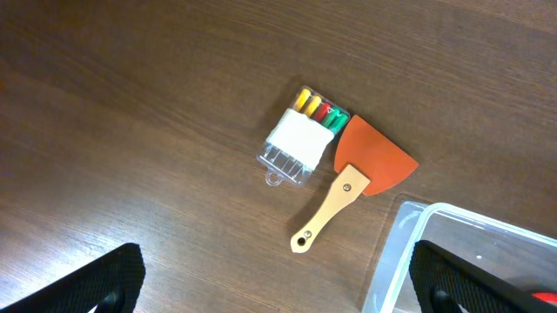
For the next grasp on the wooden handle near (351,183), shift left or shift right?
Right

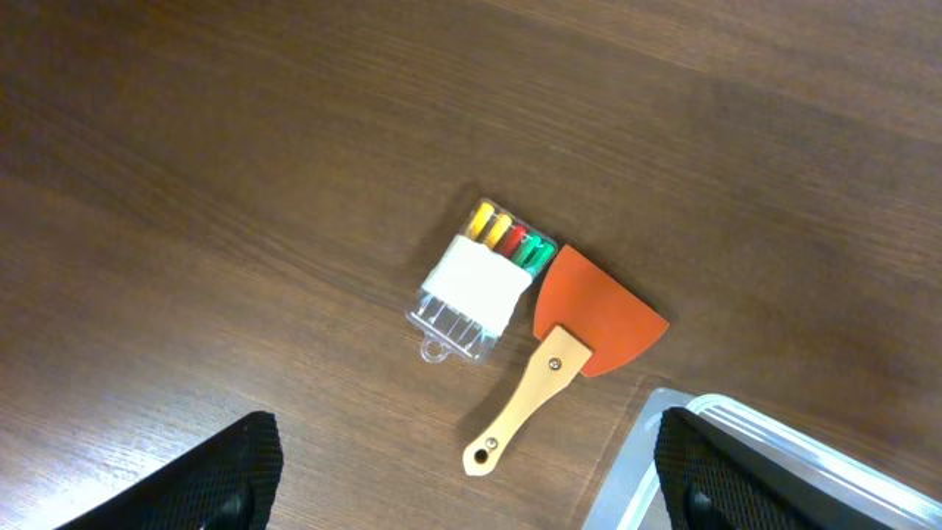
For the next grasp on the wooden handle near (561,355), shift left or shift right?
Right

